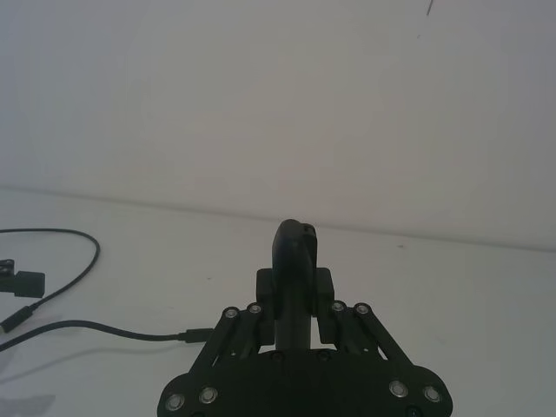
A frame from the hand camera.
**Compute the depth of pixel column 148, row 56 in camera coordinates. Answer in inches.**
21.2 inches

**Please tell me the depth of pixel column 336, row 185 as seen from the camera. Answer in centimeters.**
60.3 centimeters

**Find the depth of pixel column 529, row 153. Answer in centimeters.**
52.8 centimeters

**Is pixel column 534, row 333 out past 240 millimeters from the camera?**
Yes

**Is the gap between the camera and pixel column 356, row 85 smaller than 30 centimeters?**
No

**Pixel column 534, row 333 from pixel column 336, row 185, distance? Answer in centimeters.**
34.5 centimeters

